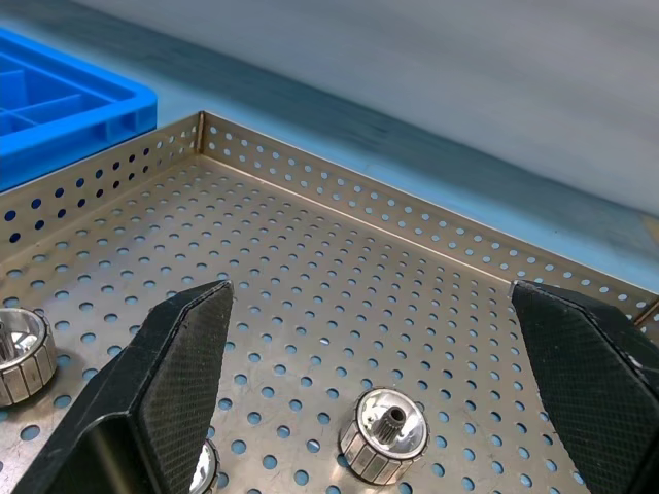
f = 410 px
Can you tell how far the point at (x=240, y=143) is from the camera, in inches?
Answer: 13.7
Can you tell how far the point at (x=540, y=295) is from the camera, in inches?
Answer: 3.5
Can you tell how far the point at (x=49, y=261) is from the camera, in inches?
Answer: 8.8
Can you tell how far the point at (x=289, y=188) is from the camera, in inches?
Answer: 14.0
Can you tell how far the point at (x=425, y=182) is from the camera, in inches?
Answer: 17.0
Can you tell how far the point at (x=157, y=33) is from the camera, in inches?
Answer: 22.7
